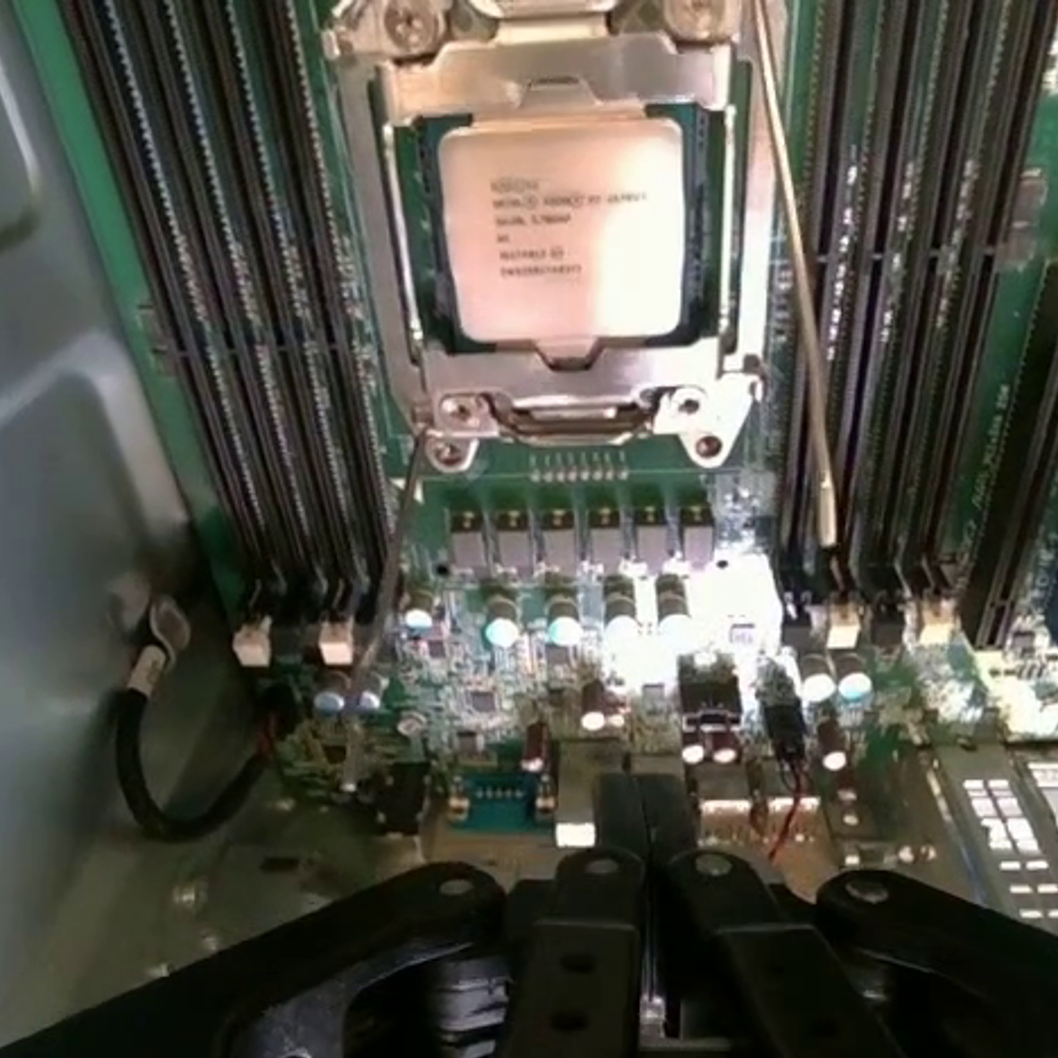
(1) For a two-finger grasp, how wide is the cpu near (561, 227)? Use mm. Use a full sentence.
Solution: The physical width of the cpu near (561, 227) comes out to 44 mm.
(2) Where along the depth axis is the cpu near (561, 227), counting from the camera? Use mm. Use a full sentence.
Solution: By my estimate, the cpu near (561, 227) is 159 mm from the camera.
